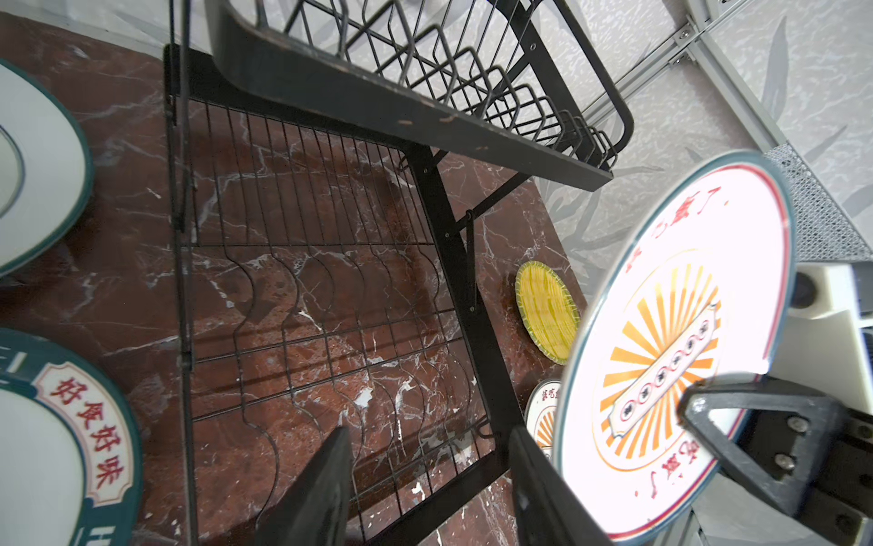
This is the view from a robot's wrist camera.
Prompt: Toward the lettered plate at [89, 492], does the dish rack at [334, 325] need to move up or down in the image?
Response: Down

Prompt: Does the lettered plate at [89, 492] lie closer to the camera than the dish rack at [334, 325], or farther from it?
Response: Closer

Prompt: In terms of the image's left and right, which way does the lettered plate at [89, 492] go to reach the dish rack at [334, 325]?
Response: Right

